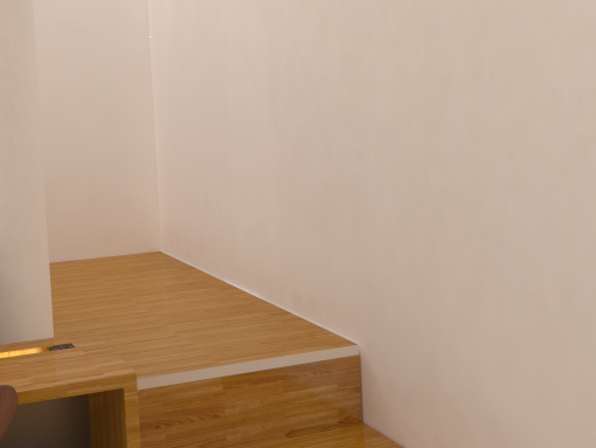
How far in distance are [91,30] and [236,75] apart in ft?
7.06

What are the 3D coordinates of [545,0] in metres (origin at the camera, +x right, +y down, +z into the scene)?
(0.81, -0.73, 3.35)

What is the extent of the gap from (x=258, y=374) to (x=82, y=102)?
3.89 m

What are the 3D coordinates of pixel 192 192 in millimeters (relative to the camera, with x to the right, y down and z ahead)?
(-750, -226, 7397)

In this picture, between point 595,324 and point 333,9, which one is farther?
point 333,9

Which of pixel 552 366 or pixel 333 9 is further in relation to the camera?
pixel 333 9

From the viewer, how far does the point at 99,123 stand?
807 centimetres

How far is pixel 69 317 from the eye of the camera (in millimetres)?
5953

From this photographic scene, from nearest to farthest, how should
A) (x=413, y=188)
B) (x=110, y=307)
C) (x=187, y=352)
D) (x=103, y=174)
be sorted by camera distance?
(x=413, y=188)
(x=187, y=352)
(x=110, y=307)
(x=103, y=174)

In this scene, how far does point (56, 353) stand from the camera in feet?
13.6

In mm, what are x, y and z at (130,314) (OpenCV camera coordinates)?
(-948, 506, 5959)

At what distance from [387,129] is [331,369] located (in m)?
1.20

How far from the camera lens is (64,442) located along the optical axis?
4.45m

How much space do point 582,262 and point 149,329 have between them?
2.83m

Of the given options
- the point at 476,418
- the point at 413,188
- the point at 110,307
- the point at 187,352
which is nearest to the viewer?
the point at 476,418

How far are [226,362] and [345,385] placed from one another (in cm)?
60

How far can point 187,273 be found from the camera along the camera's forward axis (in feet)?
23.8

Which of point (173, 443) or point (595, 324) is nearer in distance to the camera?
point (595, 324)

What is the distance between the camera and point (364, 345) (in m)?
4.93

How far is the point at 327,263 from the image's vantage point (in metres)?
5.25

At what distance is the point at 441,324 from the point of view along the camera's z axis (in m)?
4.22

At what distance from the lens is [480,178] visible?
383cm

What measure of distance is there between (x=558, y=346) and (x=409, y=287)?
1.05 m
